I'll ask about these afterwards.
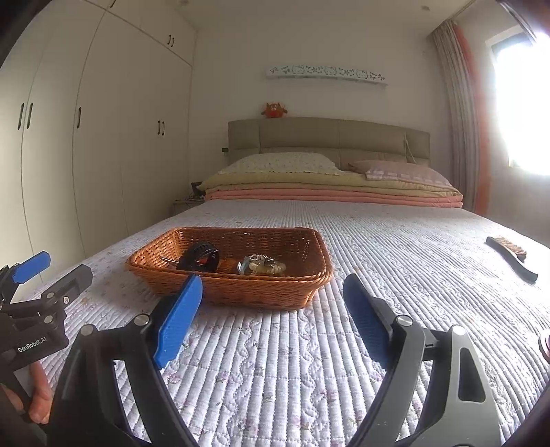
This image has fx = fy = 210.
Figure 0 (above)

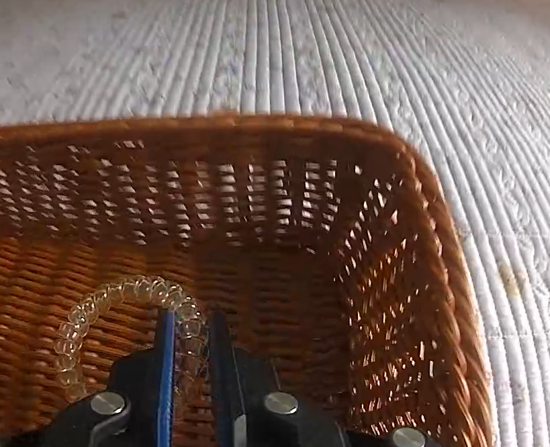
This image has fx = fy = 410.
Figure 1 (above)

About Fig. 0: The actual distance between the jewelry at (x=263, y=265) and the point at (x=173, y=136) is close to 185.4 centimetres.
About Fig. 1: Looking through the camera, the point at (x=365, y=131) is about 16.7 centimetres away.
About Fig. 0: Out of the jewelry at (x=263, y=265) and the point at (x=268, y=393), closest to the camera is the point at (x=268, y=393).
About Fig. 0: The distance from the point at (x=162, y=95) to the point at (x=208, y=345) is 193.0 centimetres.
